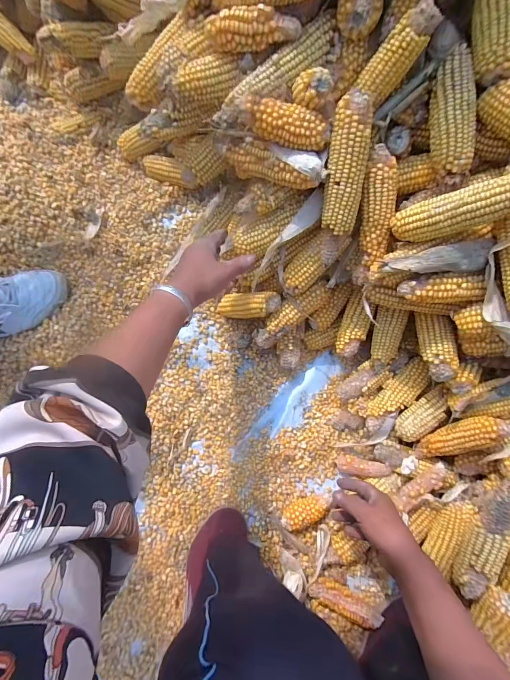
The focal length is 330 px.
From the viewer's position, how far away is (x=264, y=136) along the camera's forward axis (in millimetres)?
397

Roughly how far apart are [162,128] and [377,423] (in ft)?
1.92

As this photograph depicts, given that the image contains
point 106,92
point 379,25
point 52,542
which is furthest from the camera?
point 106,92

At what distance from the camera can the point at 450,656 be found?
30.7 centimetres

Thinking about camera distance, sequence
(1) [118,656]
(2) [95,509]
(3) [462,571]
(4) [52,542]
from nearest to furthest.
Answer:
(4) [52,542]
(2) [95,509]
(3) [462,571]
(1) [118,656]

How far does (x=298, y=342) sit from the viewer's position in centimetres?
60.4

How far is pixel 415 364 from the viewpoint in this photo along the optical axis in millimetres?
574

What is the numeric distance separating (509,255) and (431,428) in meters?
0.30

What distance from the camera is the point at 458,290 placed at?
0.42m

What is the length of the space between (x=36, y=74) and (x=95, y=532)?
2.997 ft

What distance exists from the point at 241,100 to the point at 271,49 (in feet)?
0.30

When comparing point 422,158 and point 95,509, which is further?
point 422,158

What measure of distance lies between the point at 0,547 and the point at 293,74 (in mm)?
510

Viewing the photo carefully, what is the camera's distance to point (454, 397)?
50.7 centimetres

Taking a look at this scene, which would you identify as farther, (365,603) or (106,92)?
(106,92)

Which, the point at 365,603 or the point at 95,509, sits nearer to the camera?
the point at 95,509

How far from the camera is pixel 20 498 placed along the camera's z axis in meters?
0.17

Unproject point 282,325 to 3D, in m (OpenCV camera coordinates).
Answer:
(0.047, -0.026, 0.561)

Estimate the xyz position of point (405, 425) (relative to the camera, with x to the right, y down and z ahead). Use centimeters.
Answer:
(25.7, 14.6, 55.7)

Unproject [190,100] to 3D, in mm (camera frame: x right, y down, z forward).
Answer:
(-82, -305, 416)

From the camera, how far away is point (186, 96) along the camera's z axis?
411 mm

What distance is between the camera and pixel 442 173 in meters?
0.39

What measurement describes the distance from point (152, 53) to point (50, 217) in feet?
1.05
